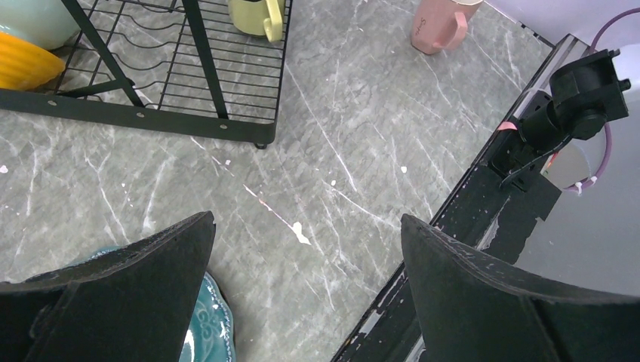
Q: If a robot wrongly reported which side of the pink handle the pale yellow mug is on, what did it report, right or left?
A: right
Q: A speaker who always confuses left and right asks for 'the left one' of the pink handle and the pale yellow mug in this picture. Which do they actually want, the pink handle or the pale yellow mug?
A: the pink handle
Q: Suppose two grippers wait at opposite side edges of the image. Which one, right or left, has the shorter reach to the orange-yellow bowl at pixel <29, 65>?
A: left
